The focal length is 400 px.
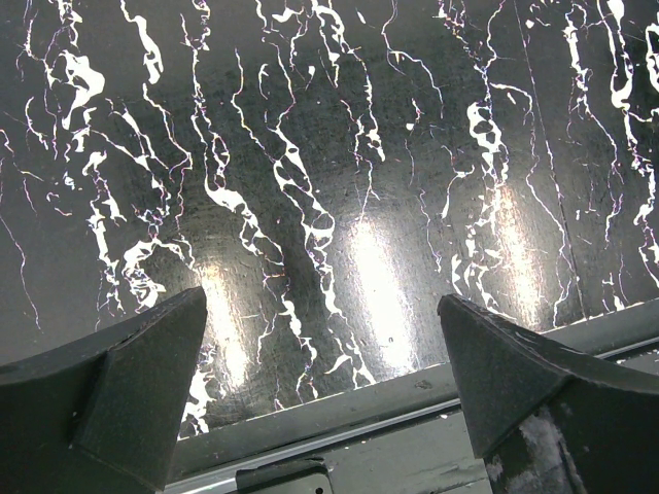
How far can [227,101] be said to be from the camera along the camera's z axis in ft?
1.023

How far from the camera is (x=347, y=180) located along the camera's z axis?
322 millimetres

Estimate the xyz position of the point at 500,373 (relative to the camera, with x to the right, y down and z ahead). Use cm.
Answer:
(4.3, 3.1, 10.1)

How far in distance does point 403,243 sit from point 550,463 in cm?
25.2

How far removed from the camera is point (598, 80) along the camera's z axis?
34.0cm

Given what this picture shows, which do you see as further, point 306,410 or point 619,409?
point 306,410

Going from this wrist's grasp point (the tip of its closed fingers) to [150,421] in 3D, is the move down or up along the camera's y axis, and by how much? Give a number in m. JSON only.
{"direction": "down", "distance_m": 0.024}

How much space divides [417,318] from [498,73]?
0.215m

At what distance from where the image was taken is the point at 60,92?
0.301 meters

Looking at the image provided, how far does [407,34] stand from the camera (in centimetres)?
32.4

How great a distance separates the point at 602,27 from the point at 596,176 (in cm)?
12.7

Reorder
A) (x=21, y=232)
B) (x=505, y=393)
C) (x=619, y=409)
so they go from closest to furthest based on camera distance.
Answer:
(x=619, y=409) < (x=505, y=393) < (x=21, y=232)

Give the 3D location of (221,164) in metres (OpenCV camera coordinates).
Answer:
(-0.085, -0.068, 0.312)

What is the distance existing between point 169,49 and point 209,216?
0.434ft

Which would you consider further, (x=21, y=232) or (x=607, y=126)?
(x=607, y=126)

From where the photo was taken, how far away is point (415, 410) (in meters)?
0.339

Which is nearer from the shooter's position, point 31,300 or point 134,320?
point 134,320

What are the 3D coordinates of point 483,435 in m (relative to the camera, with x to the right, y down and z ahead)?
(0.043, 0.052, 0.112)

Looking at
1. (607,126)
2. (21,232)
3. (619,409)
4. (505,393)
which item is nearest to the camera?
(619,409)

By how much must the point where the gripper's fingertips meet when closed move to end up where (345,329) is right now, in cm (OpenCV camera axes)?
(1.4, 4.4, 17.5)

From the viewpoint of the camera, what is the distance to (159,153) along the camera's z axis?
12.12 inches

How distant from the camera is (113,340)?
3.61 inches

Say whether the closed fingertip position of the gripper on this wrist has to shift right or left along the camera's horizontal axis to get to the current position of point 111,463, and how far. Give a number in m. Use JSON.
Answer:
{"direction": "left", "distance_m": 0.044}

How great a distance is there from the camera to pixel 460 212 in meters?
0.331

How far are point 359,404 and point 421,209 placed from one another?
170 mm

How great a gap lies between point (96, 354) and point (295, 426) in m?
0.277

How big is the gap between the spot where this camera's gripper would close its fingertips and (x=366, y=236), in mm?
180
